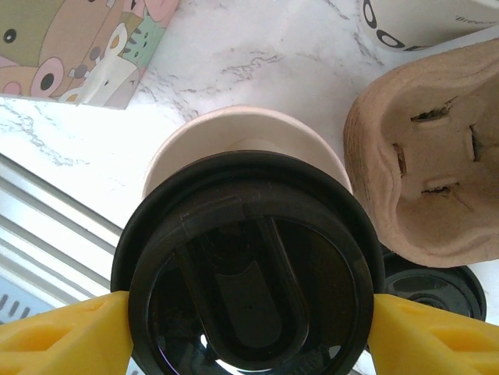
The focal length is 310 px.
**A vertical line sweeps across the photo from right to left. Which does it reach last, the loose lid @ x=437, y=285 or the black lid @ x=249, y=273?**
the black lid

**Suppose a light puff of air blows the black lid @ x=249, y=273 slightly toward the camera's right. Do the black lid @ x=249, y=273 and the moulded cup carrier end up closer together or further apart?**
closer together

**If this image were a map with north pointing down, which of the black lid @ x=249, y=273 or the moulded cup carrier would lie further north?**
the black lid

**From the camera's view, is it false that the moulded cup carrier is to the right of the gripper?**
no

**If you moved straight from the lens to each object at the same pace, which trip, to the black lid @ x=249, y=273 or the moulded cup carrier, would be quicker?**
the black lid

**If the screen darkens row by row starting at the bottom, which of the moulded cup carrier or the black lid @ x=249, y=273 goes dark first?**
the black lid

